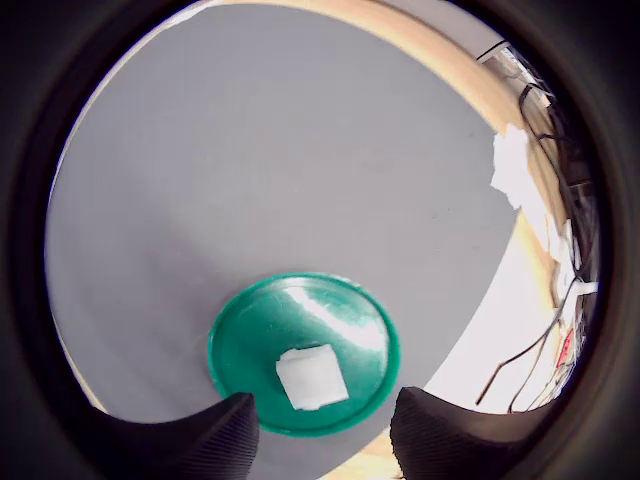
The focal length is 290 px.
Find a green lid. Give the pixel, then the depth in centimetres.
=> 250,339, 11 centimetres
